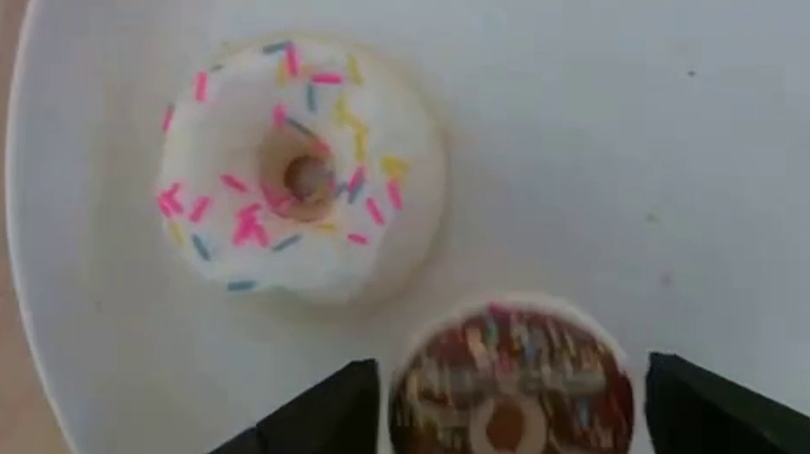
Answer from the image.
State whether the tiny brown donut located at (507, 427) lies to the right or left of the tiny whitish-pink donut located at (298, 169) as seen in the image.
Right.

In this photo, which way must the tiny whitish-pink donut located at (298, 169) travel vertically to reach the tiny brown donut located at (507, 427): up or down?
Down.

